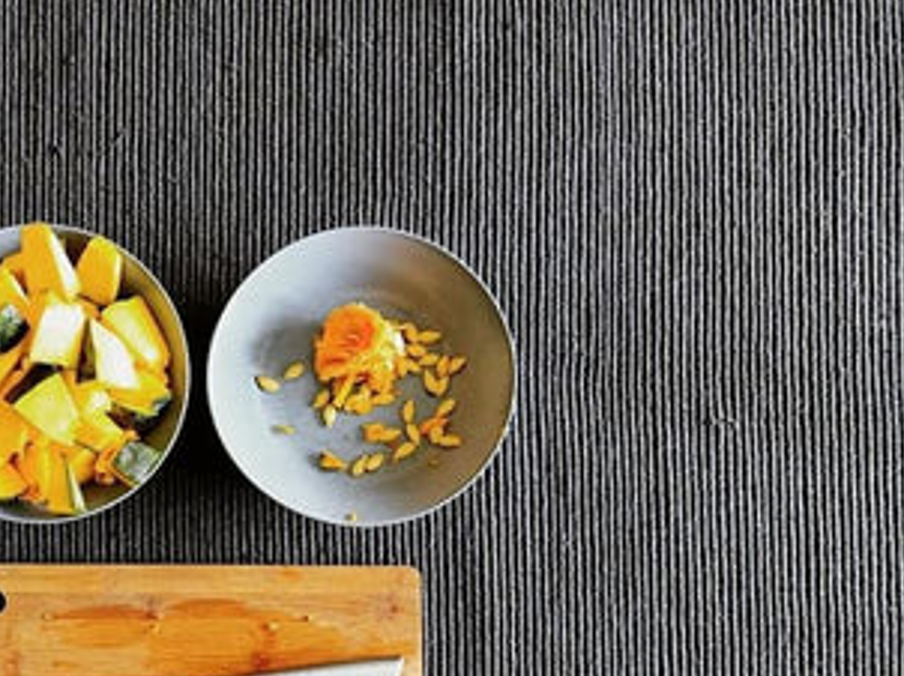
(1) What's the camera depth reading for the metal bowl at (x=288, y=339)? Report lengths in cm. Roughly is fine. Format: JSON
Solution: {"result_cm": 162}
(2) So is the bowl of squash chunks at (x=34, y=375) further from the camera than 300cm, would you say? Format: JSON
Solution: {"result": false}
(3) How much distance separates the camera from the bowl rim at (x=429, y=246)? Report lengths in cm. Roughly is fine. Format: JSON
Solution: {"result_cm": 160}
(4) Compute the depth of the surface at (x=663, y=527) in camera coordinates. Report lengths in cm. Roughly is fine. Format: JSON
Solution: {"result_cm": 165}
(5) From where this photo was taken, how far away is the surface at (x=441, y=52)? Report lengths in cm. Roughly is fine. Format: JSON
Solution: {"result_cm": 167}
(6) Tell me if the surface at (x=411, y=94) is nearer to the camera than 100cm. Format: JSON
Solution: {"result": false}
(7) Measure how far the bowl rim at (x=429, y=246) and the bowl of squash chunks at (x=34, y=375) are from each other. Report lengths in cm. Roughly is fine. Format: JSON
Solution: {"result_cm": 30}
